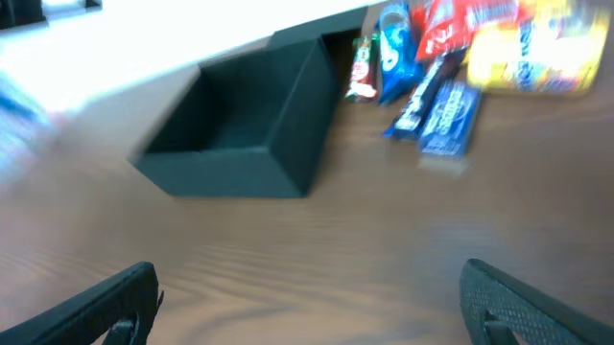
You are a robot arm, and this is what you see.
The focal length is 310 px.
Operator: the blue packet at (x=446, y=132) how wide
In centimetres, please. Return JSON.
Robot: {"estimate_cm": 3.8}
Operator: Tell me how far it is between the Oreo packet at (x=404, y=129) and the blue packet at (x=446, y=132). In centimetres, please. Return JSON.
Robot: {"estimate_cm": 4.1}
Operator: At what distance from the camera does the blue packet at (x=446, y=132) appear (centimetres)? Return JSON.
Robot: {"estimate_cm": 26.9}
